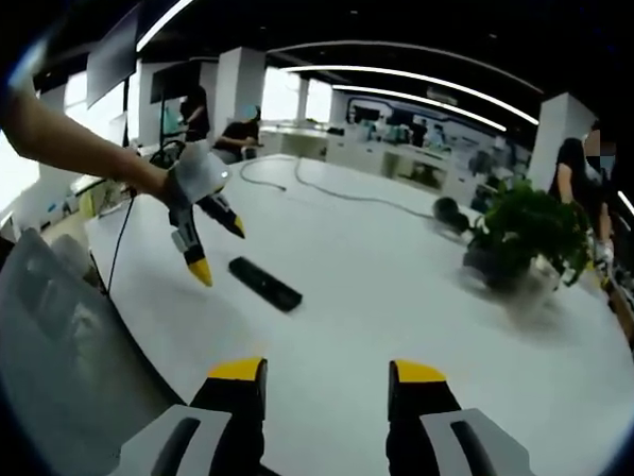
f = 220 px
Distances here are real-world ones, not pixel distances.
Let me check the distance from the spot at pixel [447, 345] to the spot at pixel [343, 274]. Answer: It's about 221 mm.
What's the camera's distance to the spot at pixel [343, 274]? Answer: It's 403 mm away.
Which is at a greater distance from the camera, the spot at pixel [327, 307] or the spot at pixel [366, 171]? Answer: The farther one is the spot at pixel [366, 171].
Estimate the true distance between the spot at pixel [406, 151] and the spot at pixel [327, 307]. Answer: approx 2762 mm
